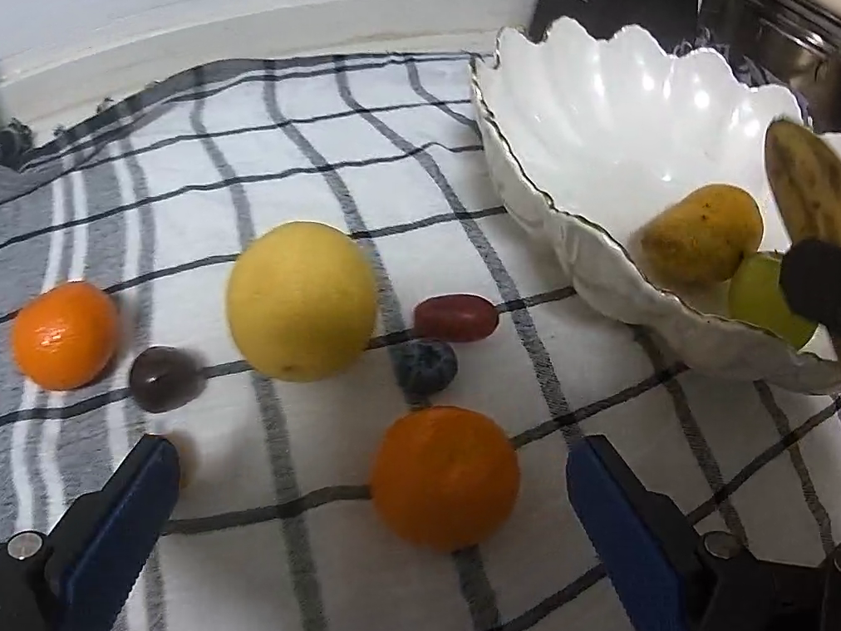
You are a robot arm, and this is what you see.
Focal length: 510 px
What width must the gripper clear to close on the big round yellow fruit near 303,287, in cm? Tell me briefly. Somewhere near 5.2 centimeters.
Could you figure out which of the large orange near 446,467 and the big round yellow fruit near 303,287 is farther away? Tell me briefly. Looks like the big round yellow fruit.
